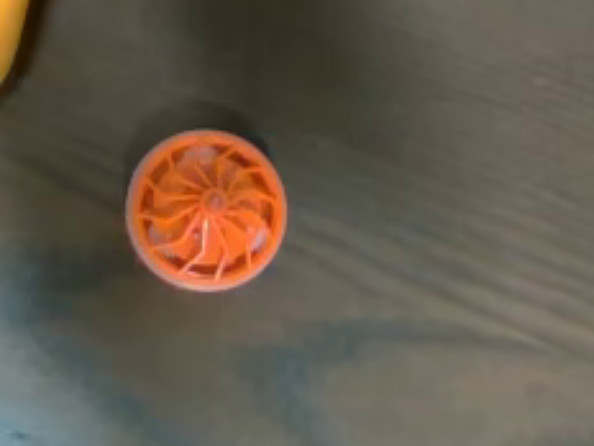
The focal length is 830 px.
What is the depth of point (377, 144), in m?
0.303
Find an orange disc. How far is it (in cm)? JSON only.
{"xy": [208, 193], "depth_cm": 26.2}
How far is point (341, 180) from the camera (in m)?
0.298
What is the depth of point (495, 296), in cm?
29.9
